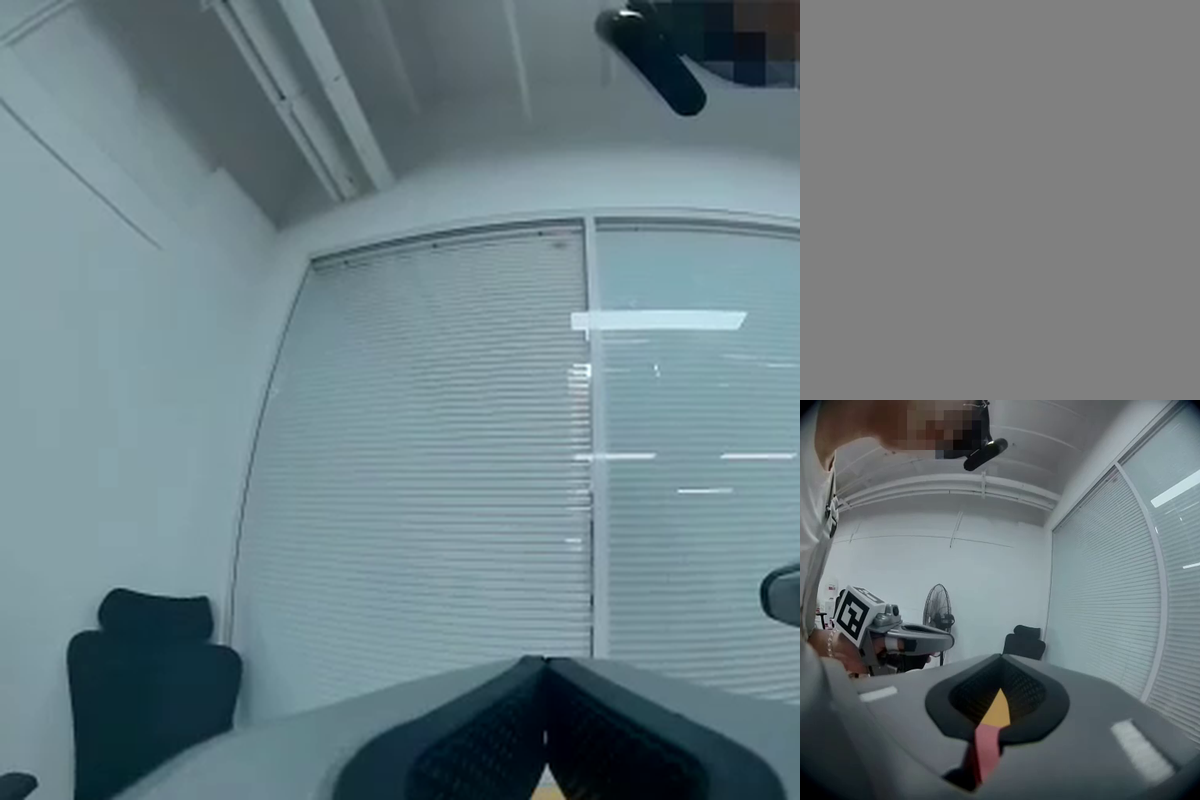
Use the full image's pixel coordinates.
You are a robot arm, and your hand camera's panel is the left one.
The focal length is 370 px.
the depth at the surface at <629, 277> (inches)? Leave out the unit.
37.7

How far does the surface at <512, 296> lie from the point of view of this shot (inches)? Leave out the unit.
43.4

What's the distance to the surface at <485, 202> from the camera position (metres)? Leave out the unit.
1.321

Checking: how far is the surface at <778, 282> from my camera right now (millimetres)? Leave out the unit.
742

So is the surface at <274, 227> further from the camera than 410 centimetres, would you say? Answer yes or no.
no

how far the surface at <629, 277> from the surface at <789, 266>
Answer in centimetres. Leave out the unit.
54.5

